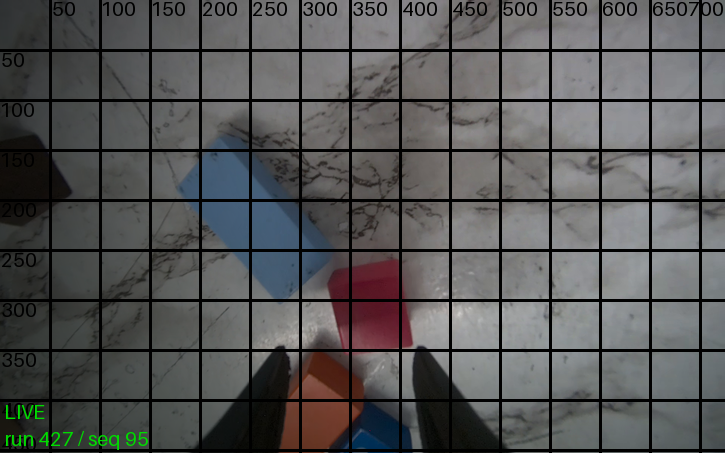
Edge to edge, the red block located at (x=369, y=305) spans 2.9 centimetres.
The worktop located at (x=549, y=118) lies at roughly 9.2 centimetres from the camera.
